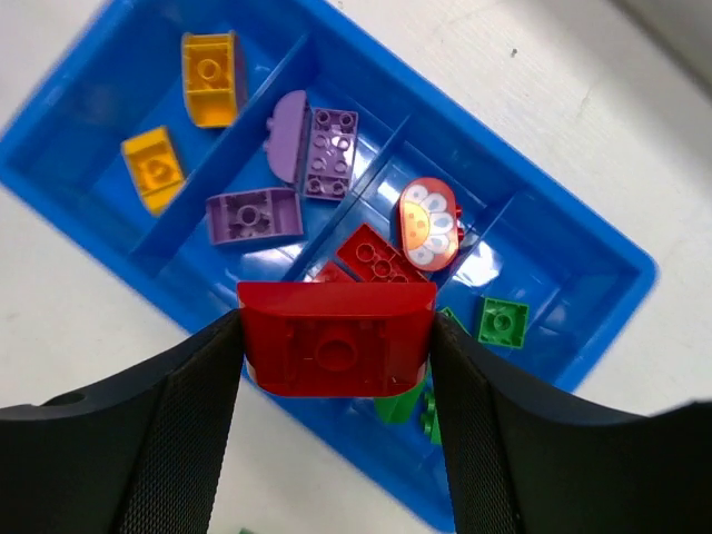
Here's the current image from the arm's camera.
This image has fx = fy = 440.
depth of the spot at 207,121
[A] 107.0 centimetres
[B] 29.9 centimetres
[C] 56.6 centimetres
[B] 29.9 centimetres
camera to the spot at 203,261 distance pls
[A] 54.3 centimetres
[B] 32.4 centimetres
[C] 91.0 centimetres
[D] 19.4 centimetres
[B] 32.4 centimetres
Less than 50 centimetres between the lens and the spot at 76,312?
[A] No
[B] Yes
[B] Yes
If you measured straight from the spot at 203,261 to the spot at 25,214 with a ruler, what would you get?
[A] 5.3 centimetres
[B] 23.9 centimetres
[C] 8.7 centimetres
[D] 14.4 centimetres
[D] 14.4 centimetres
Depth estimate for the spot at 419,243, please.
[A] 16.1 centimetres
[B] 29.2 centimetres
[C] 8.8 centimetres
[D] 53.2 centimetres
[B] 29.2 centimetres
